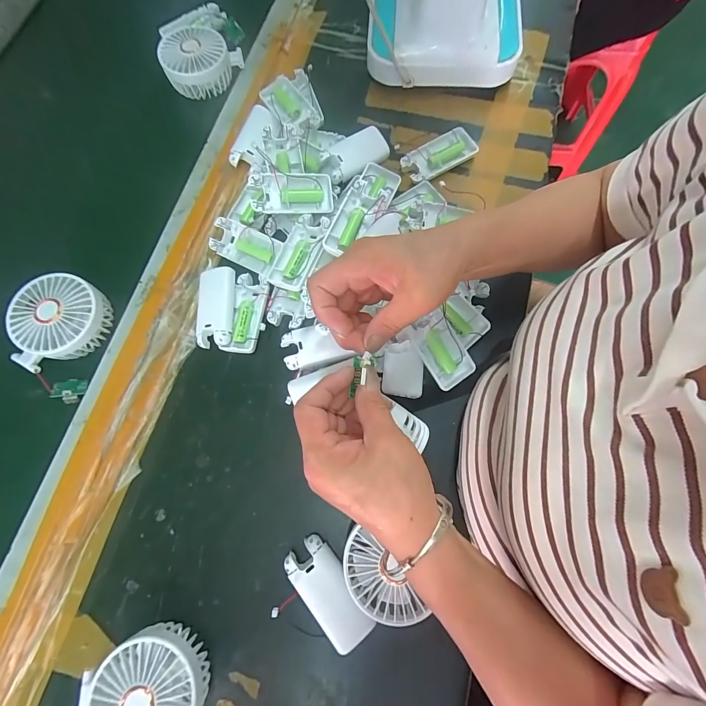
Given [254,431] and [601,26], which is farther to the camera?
[601,26]

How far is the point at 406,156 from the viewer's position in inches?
17.18

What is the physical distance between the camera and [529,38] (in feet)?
1.573

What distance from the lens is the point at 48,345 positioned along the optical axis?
344 millimetres

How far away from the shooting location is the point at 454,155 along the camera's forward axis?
0.436 meters

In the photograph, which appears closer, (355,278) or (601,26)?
(355,278)

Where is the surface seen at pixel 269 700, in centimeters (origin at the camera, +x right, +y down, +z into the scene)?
(-7.4, 30.9, 30.4)

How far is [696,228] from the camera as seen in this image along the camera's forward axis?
0.174 m

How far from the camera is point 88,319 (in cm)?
35.2

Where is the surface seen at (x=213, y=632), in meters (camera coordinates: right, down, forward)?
(-0.129, 0.259, 0.318)

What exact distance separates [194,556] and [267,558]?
7.3cm

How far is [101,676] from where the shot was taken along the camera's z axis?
276 millimetres

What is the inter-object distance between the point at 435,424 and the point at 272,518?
0.191 m

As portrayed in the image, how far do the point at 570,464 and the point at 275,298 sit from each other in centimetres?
32.0

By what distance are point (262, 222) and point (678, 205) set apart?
14.97 inches

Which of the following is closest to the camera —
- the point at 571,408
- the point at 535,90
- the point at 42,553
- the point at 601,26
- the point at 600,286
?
the point at 571,408

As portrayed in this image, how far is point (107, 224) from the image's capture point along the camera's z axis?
0.931 meters

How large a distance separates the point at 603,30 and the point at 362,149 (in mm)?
875

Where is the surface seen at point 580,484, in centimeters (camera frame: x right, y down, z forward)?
(11.7, 6.8, 17.6)

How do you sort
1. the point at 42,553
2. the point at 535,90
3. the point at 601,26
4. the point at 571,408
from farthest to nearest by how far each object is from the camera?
the point at 601,26, the point at 535,90, the point at 42,553, the point at 571,408

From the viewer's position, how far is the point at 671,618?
0.435ft

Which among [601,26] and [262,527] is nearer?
[262,527]

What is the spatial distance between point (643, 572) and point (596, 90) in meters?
1.866
